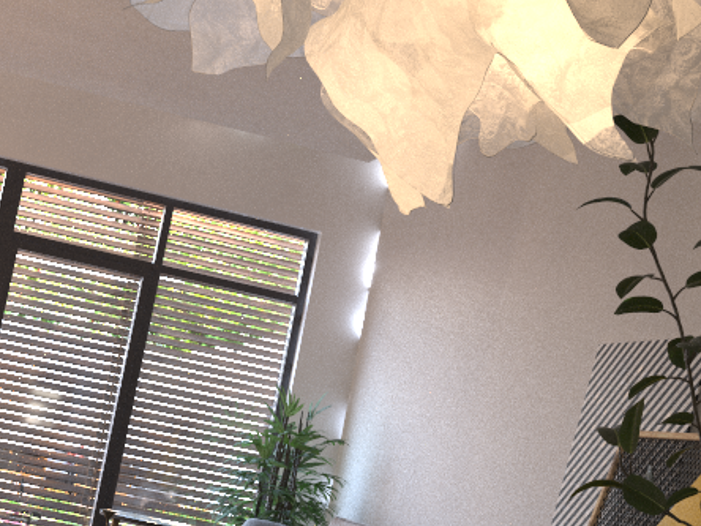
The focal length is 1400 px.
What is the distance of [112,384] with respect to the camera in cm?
999

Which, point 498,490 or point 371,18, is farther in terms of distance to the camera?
point 498,490

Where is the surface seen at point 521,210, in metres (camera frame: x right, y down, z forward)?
(0.97, -0.30, 8.14)

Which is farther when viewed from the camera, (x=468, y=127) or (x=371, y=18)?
(x=468, y=127)

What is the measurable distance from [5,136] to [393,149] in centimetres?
852

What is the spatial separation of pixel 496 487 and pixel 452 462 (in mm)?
678

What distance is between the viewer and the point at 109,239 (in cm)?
1007

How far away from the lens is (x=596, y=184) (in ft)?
24.0

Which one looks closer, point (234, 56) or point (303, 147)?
point (234, 56)

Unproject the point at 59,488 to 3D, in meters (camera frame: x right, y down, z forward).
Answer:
(-2.07, 1.61, 9.79)

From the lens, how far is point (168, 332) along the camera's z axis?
399 inches

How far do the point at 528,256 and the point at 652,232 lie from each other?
9.70ft

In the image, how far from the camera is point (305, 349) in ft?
33.7

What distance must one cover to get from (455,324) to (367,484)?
1501 mm

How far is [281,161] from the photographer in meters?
10.4

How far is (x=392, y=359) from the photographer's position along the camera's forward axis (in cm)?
964

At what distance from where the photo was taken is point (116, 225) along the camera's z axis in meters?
10.1

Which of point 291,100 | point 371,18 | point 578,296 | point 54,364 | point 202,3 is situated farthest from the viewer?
point 54,364

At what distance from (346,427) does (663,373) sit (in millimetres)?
4306

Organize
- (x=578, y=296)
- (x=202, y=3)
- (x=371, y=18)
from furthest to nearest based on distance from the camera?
(x=578, y=296)
(x=202, y=3)
(x=371, y=18)

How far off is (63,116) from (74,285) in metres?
1.22

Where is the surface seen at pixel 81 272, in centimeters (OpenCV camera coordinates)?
(-194, 7, 998)

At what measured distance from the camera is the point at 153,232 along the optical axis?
1018cm
